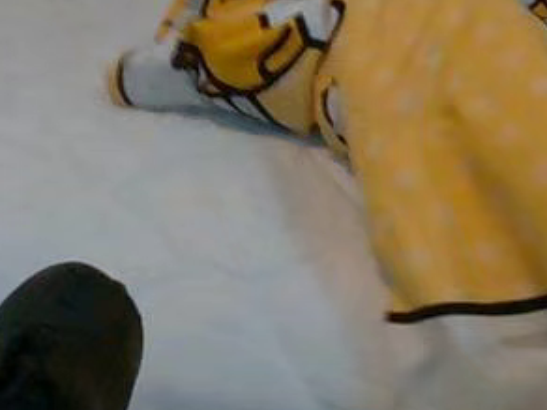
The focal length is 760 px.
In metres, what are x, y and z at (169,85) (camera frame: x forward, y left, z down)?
(0.506, 0.067, -0.077)

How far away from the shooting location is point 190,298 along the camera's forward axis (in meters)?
0.384

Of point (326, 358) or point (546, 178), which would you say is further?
point (326, 358)

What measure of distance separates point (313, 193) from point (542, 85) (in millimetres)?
156

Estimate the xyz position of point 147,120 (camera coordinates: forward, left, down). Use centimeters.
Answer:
(51.7, 8.3, -5.5)

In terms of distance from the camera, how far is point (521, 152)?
30.6 centimetres

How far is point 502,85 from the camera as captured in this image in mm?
332

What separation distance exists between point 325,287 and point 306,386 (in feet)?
0.173

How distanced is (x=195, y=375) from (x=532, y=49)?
0.707ft

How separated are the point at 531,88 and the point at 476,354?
11.6cm

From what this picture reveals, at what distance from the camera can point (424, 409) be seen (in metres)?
0.311

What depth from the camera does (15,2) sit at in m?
0.729

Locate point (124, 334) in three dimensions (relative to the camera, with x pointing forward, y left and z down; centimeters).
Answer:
(9.7, 1.9, 1.6)

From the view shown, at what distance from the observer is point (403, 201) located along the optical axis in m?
0.345

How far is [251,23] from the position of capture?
48.1 cm

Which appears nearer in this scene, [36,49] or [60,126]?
[60,126]

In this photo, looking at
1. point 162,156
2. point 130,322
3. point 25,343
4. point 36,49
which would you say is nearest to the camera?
point 25,343

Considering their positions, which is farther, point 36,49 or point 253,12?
point 36,49

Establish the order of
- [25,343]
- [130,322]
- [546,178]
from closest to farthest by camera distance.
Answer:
1. [25,343]
2. [130,322]
3. [546,178]

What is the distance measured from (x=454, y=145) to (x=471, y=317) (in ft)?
0.268

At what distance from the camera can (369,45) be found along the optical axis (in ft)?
1.357

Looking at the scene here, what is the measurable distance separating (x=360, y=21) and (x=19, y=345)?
0.379 m

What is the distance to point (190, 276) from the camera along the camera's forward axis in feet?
1.292
